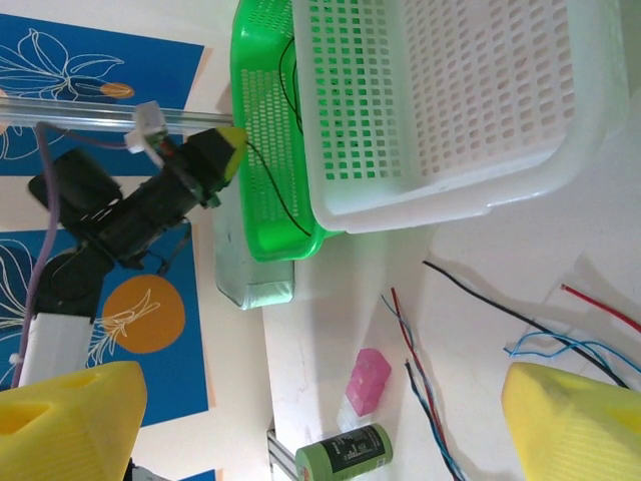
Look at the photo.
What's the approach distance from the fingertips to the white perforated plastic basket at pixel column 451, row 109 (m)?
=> 0.294
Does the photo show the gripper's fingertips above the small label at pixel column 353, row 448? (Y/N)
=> Y
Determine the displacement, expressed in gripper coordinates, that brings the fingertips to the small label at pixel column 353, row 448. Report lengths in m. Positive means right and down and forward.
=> +0.036, +0.346, +0.228
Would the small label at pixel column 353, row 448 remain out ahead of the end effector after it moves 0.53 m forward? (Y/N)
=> N
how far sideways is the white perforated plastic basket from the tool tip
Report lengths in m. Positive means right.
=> +0.113
